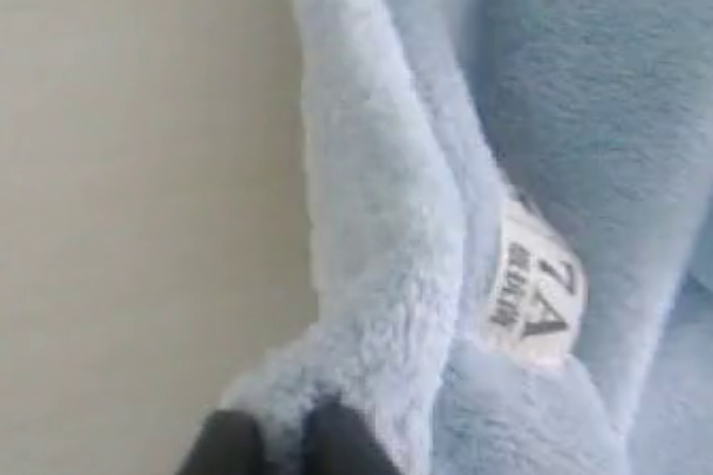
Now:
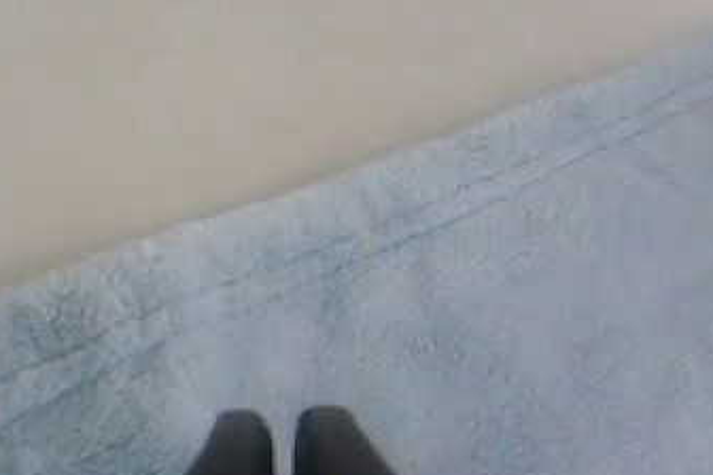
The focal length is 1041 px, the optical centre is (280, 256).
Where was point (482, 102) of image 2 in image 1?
out of view
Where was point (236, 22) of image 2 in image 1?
out of view
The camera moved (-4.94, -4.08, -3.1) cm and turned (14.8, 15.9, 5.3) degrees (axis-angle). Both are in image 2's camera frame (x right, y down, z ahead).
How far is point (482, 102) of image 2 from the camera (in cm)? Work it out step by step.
Match in image 1: out of view, so can't triangulate
Depth by eye ~ 32.9 cm
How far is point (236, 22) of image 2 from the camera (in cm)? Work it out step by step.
Match in image 1: out of view, so can't triangulate
Depth by eye ~ 28.2 cm
